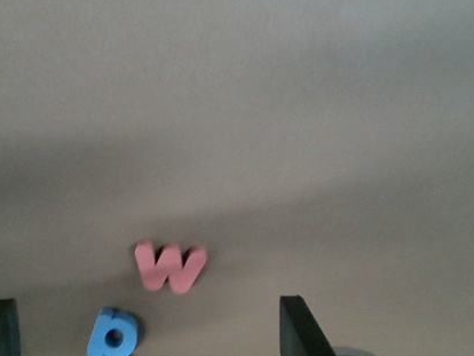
how far r the fingers from the small blue foam letter near column 113, row 340
Answer in a sentence.
Answer: The fingertips are 8 centimeters from the small blue foam letter near column 113, row 340.
